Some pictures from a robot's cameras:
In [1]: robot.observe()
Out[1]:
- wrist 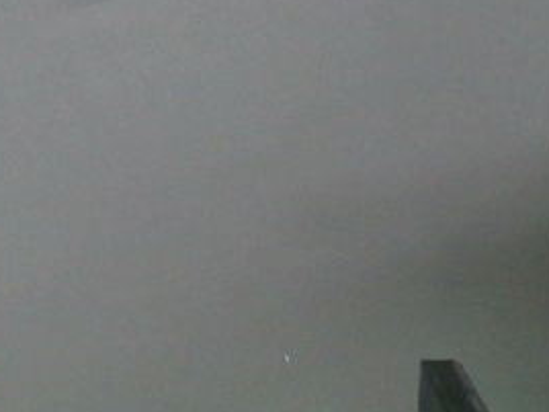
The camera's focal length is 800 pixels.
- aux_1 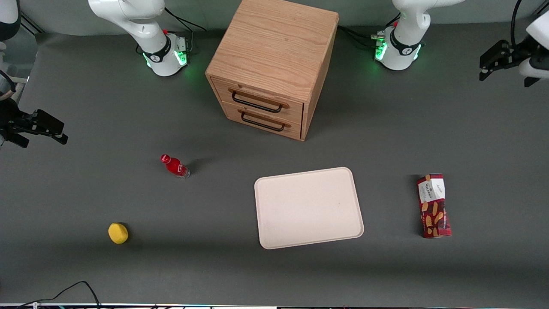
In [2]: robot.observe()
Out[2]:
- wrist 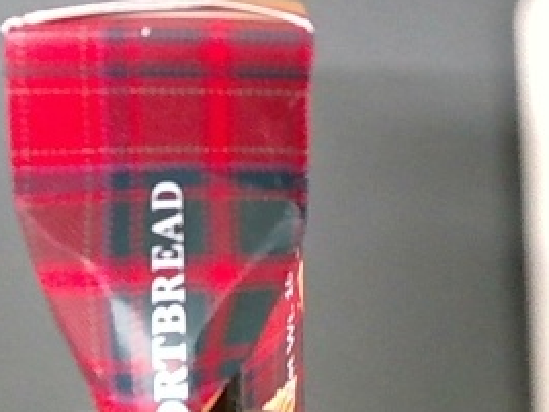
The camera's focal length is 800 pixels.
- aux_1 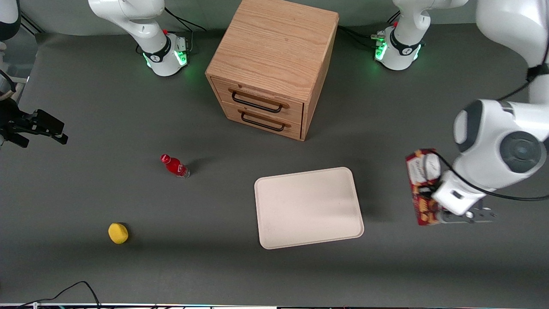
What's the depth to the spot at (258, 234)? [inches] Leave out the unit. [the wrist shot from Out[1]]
26.4
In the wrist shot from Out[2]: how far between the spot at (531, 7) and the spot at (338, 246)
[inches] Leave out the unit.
6.0
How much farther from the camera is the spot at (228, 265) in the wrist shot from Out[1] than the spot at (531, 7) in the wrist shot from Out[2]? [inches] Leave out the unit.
11.7
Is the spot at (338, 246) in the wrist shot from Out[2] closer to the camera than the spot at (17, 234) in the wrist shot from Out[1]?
Yes.
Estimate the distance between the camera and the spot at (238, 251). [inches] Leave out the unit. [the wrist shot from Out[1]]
26.6
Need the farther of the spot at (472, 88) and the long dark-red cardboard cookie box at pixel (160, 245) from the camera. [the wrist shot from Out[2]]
spot at (472, 88)
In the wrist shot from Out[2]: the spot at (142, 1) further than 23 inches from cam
No.
